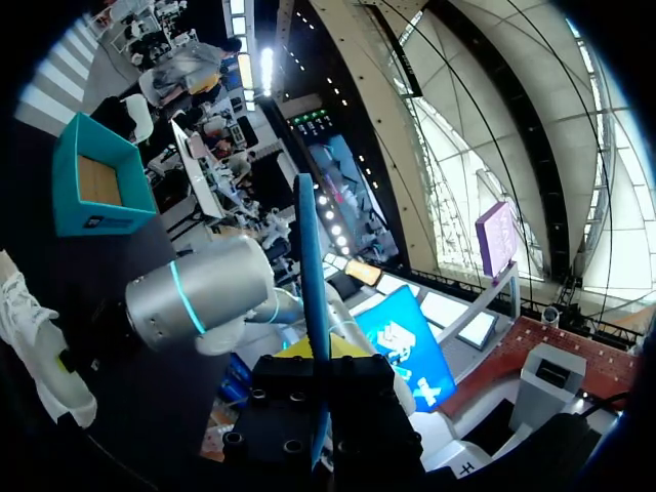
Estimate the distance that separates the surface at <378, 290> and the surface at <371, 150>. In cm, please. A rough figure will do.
Roughly 381 cm
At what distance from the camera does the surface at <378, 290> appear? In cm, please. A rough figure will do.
Roughly 513 cm
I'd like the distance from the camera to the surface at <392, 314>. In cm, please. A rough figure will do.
Roughly 134 cm
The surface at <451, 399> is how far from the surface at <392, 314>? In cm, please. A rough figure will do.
Roughly 143 cm
